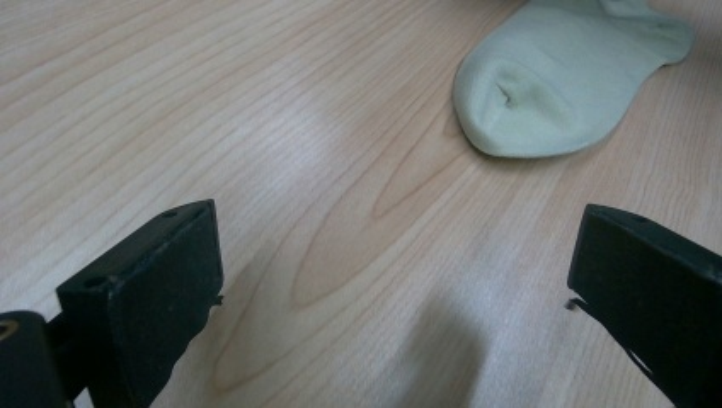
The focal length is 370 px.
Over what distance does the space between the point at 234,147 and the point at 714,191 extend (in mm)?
208

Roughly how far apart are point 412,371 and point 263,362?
1.60 inches

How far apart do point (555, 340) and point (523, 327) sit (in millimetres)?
11

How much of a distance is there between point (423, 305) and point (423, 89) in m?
0.094

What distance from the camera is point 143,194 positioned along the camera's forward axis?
113 millimetres

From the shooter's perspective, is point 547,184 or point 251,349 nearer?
point 251,349

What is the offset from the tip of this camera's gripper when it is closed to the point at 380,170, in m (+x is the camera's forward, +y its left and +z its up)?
(0.021, 0.003, 0.020)

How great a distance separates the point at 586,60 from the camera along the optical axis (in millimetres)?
193

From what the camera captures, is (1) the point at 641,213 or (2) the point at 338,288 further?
(1) the point at 641,213

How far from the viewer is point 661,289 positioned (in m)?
0.066

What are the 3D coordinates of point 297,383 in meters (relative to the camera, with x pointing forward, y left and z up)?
(0.095, 0.017, -0.046)

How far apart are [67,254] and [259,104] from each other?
7.7 cm

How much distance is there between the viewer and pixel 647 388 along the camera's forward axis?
11.4 cm

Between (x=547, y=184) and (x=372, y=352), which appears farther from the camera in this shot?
(x=547, y=184)

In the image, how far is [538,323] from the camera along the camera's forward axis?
117 millimetres

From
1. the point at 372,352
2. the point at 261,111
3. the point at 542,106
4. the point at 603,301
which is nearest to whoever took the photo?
the point at 603,301

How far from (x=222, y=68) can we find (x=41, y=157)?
6.6cm

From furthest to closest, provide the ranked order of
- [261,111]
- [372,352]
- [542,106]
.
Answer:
[542,106]
[261,111]
[372,352]

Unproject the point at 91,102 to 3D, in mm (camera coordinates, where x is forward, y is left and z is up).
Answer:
(125, 92, 35)

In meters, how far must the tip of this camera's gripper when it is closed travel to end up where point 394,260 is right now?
0.011

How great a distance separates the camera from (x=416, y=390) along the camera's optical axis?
100 millimetres

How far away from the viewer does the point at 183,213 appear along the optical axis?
0.251 ft

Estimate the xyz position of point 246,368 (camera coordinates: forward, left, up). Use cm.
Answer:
(9.5, 3.0, -4.2)

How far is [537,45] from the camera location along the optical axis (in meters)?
0.192

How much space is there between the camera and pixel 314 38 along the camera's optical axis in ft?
0.532

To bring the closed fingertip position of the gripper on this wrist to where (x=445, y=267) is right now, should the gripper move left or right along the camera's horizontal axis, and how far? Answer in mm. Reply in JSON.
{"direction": "right", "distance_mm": 18}

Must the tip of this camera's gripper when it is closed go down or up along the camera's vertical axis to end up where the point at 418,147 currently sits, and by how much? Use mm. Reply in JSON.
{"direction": "up", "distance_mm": 30}
